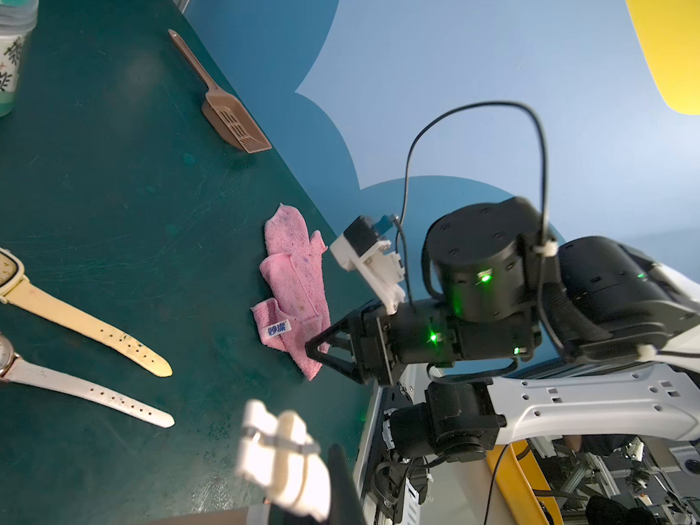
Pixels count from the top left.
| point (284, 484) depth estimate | 0.062 meters |
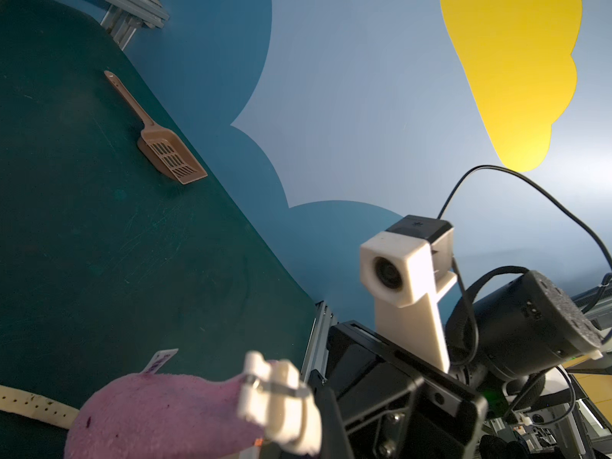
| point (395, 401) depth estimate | 0.141 meters |
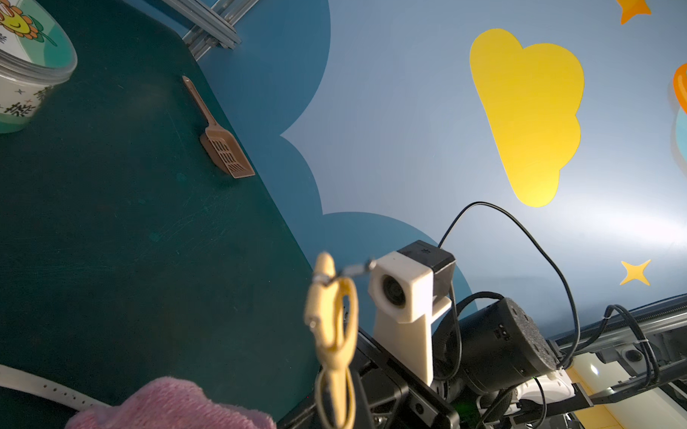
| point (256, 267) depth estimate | 0.448 meters |
